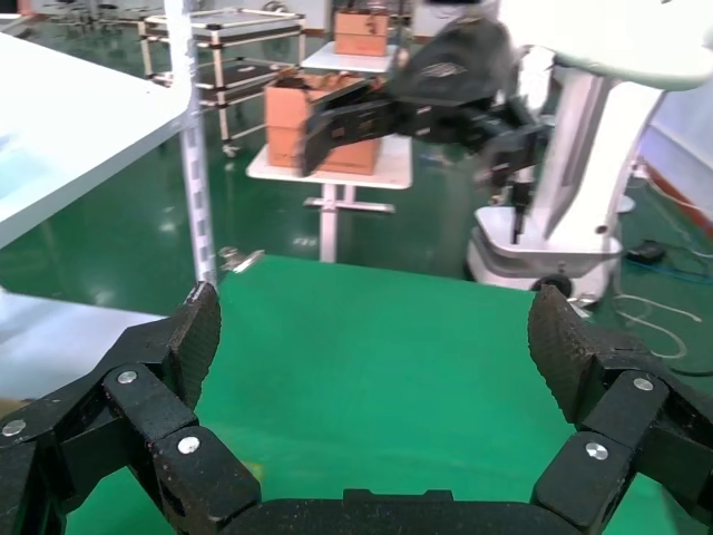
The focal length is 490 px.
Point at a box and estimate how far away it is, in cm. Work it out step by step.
Location: (361, 25)
Edge pixels: (334, 31), (386, 34)
Span in the image = √((386 − 334)² + (34 − 31)²) = 52 px
Real span ≈ 28.2 cm
Depth = focal length × real span ÷ span in the image = 490 × 28.2 ÷ 52 = 265.7 cm
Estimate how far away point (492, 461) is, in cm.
53.6
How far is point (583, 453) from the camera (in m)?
0.08
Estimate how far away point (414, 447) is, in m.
0.55
